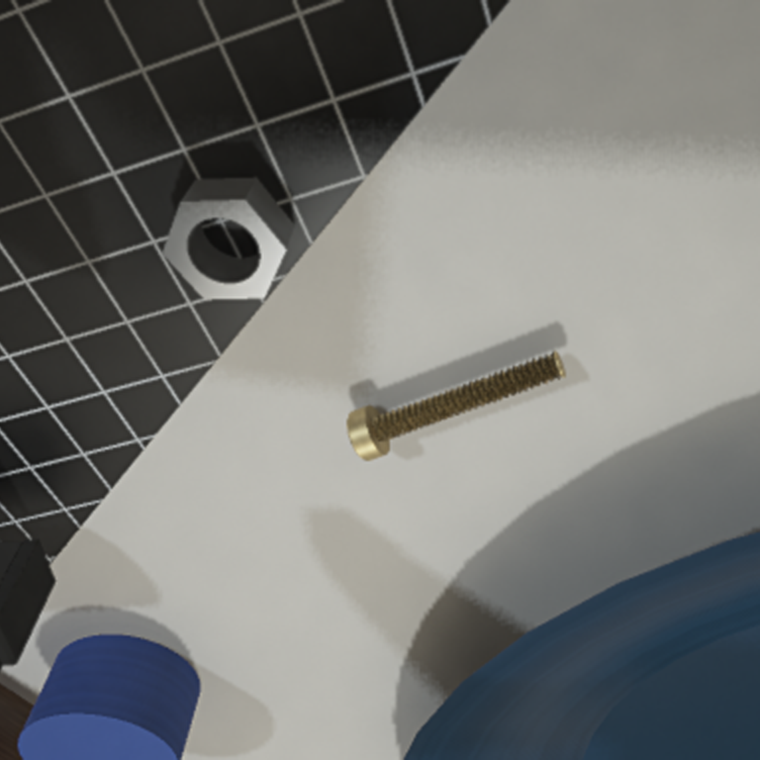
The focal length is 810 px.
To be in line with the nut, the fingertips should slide 32 millimeters left.
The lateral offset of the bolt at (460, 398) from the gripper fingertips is 6 millimeters right.
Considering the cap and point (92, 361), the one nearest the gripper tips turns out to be point (92, 361).
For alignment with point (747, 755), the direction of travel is right.
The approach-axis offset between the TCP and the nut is 37 millimeters.
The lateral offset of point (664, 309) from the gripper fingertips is 39 millimeters right.
